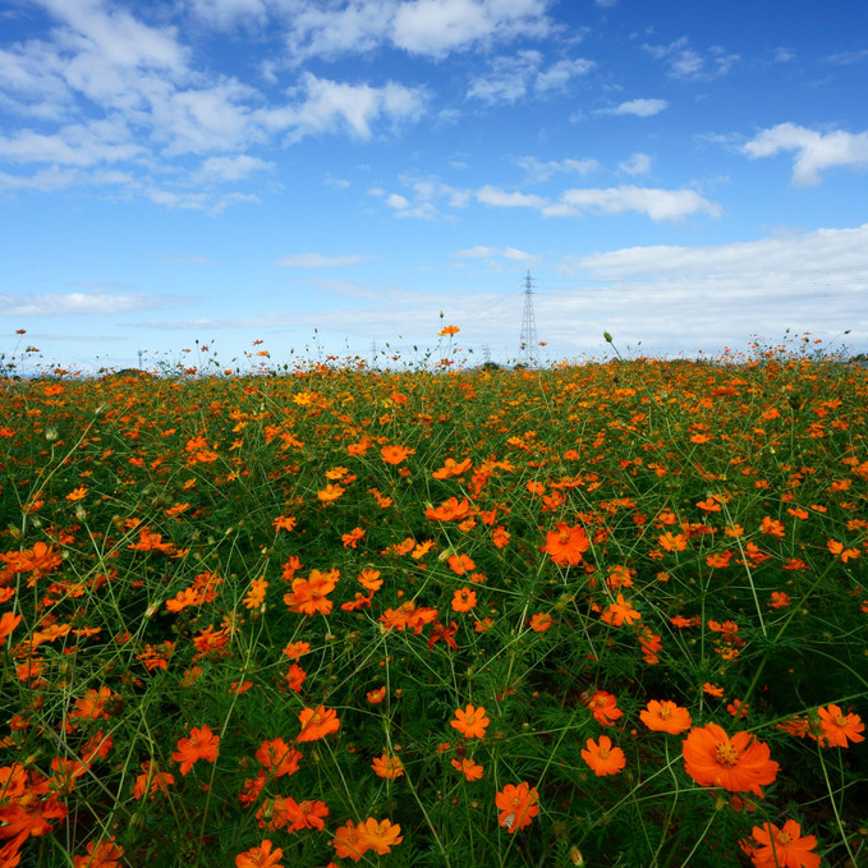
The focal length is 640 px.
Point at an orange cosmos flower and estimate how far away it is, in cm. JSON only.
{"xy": [729, 759], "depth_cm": 38.7}
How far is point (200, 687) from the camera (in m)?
0.536
